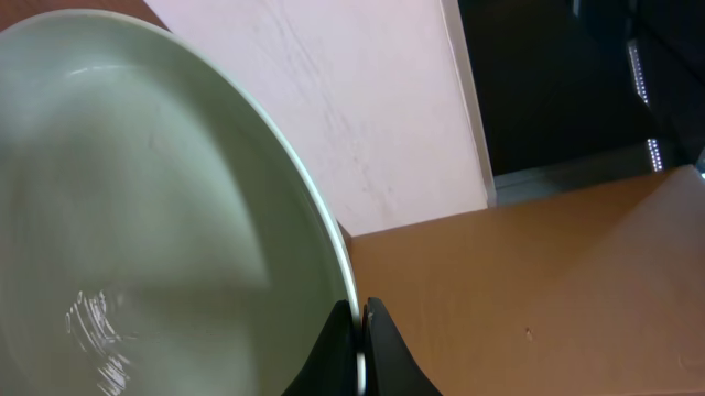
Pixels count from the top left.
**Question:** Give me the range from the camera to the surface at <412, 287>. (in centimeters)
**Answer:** 81.3 centimeters

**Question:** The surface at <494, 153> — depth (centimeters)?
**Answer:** 79.7 centimeters

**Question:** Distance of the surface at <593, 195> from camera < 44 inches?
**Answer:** Yes

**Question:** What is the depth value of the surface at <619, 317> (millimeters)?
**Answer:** 625 millimeters

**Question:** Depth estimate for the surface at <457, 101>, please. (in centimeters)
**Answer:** 61.4 centimeters

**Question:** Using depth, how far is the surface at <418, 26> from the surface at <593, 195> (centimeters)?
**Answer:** 55.6 centimeters

